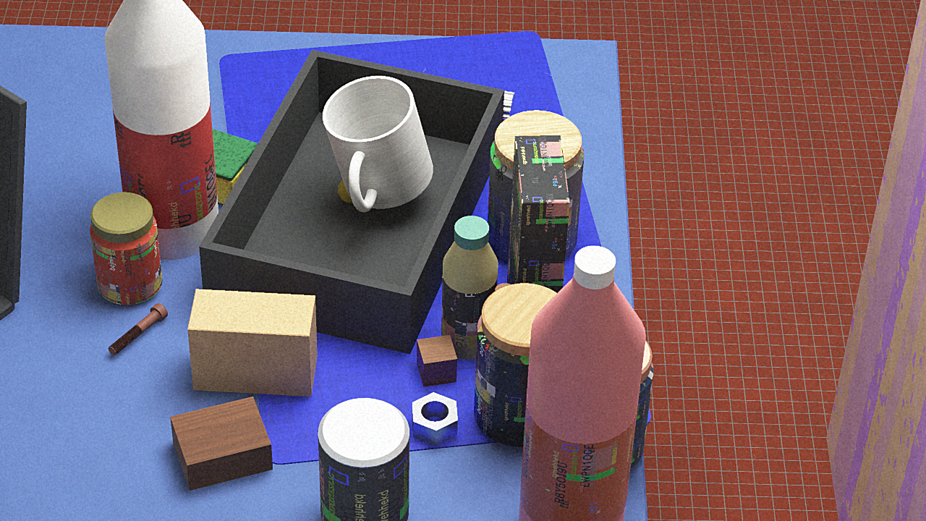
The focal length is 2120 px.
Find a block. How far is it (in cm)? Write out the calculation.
Pixel: (436, 360)
Opposite edges: (433, 337), (440, 383)
Span in pixels = sqrt((440 - 433)^2 + (383 - 337)^2) = 47 px
Real span: about 4.2 cm
Depth = focal length * real span / span in pixels = 2120 * 4.2 / 47 = 189.4 cm
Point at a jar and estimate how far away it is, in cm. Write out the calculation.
Pixel: (125, 248)
Opposite edges: (119, 192), (131, 304)
Span in pixels = sqrt((131 - 119)^2 + (304 - 192)^2) = 113 px
Real span: about 10.4 cm
Depth = focal length * real span / span in pixels = 2120 * 10.4 / 113 = 195.1 cm
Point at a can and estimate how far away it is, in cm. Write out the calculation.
Pixel: (364, 462)
Opposite edges: (319, 459), (409, 459)
Span in pixels = 409 - 319 = 90 px
Real span: about 7.2 cm
Depth = focal length * real span / span in pixels = 2120 * 7.2 / 90 = 169.6 cm
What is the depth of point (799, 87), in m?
3.227
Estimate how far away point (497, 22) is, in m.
3.325
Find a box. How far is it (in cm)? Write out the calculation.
Pixel: (538, 213)
Opposite edges: (535, 284), (543, 135)
Span in pixels = sqrt((543 - 535)^2 + (284 - 135)^2) = 149 px
Real span: about 13.1 cm
Depth = focal length * real span / span in pixels = 2120 * 13.1 / 149 = 186.4 cm
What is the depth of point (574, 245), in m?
2.011
